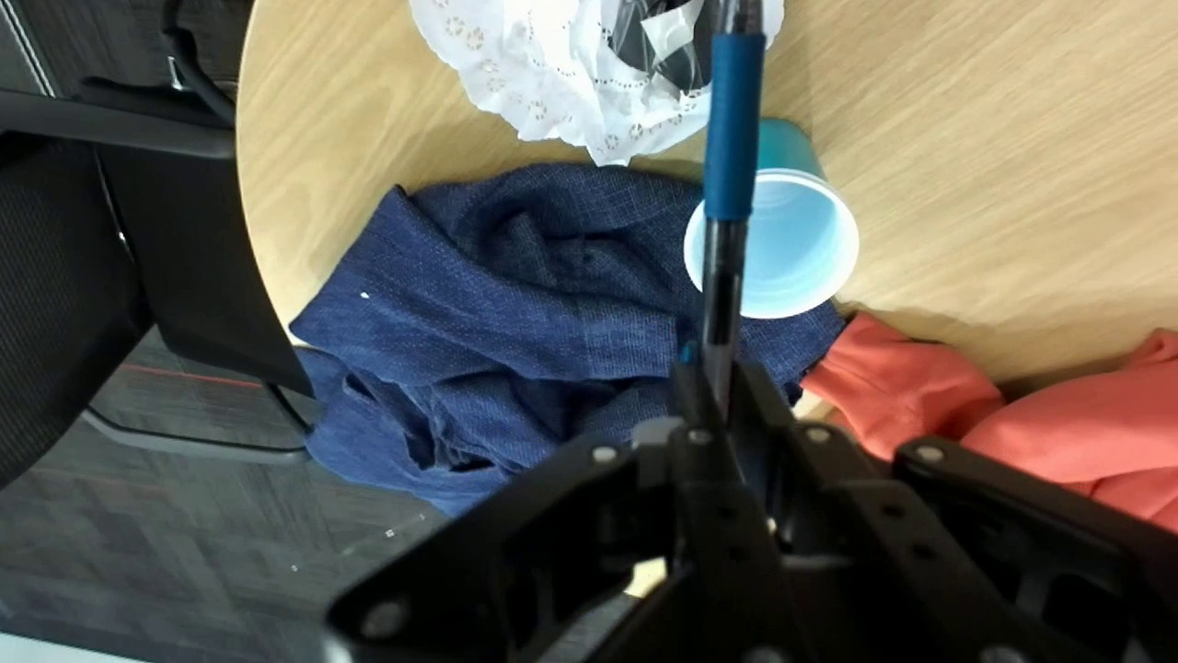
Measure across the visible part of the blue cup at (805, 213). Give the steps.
Physical size ≈ 11.0 cm
Edges: (796, 314), (811, 146)
Apparent size = √((811 − 796)² + (314 − 146)²) = 169 px
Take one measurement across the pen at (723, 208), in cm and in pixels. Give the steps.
Physical size ≈ 1.1 cm
Edges: (704, 207), (751, 211)
Apparent size = √((751 − 704)² + (211 − 207)²) = 47 px
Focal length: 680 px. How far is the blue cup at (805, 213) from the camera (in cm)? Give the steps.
Depth = focal length × physical size ÷ apparent size = 680 × 11.0 ÷ 169 = 44.3 cm
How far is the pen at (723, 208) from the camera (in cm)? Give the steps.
Depth = focal length × physical size ÷ apparent size = 680 × 1.1 ÷ 47 = 15.9 cm
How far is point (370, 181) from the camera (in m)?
0.55
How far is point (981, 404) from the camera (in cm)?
55.0
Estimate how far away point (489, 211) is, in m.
0.50
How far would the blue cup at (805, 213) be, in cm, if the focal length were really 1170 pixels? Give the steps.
Depth = focal length × physical size ÷ apparent size = 1170 × 11.0 ÷ 169 = 76.2 cm
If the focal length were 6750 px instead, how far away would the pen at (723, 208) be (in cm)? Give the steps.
Depth = focal length × physical size ÷ apparent size = 6750 × 1.1 ÷ 47 = 158.0 cm
